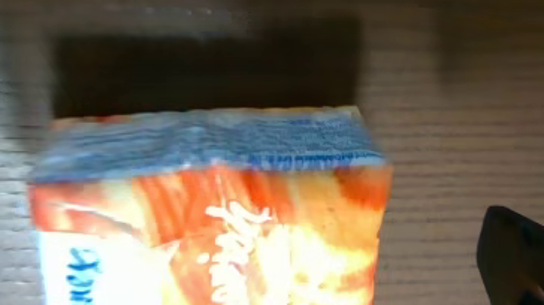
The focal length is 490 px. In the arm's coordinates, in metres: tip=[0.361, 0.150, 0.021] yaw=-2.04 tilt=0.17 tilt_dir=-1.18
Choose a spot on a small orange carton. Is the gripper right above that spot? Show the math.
Small orange carton: at (214, 228)
Going straight down, the gripper lands at: (220, 255)
Gap right in the picture ≈ -0.001 m
Gap up in the picture ≈ 0.006 m
Picture right, in the arm's axes = (cos(yaw), sin(yaw)) = (cos(-2.04), sin(-2.04)) = (-0.452, -0.892)
Picture up, in the arm's axes = (-sin(yaw), cos(yaw)) = (0.892, -0.452)
Move = gap right · picture right + gap up · picture up = -0.001 · (-0.452, -0.892) + 0.006 · (0.892, -0.452) = (0.006, -0.002) m
Target = tip + move = (0.361, 0.150) + (0.006, -0.002) = (0.367, 0.148) m
Distance to move = √(0.006² + (-0.002)²) = 0.006 m
Lined up (within 0.02 m)? 0.006 < 0.02, so yes
